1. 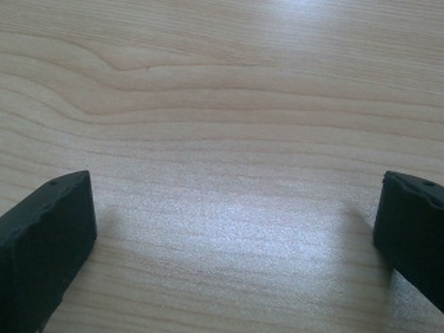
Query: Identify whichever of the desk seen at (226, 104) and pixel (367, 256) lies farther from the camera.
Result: The desk seen at (226, 104)
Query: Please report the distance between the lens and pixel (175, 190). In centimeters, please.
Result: 10.9cm
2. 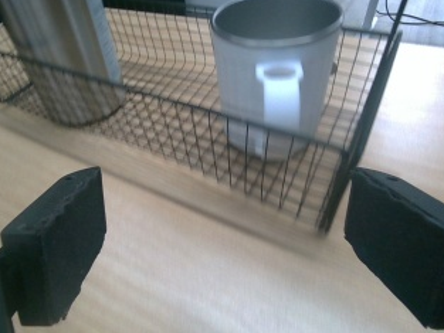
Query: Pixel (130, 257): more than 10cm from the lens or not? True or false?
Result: True
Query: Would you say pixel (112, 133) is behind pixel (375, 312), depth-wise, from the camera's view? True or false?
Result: True
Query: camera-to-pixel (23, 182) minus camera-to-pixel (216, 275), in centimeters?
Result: 6.1cm
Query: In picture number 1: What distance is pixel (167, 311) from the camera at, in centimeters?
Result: 9.1cm
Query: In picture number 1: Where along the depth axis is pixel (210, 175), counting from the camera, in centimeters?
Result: 11.2cm
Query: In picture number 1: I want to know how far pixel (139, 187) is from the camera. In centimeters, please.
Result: 10.9cm
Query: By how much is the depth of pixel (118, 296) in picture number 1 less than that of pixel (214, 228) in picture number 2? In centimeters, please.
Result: 12.7cm
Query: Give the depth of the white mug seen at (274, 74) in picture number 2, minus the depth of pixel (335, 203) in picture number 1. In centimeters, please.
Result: 7.1cm
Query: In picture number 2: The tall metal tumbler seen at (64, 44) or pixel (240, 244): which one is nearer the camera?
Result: Pixel (240, 244)
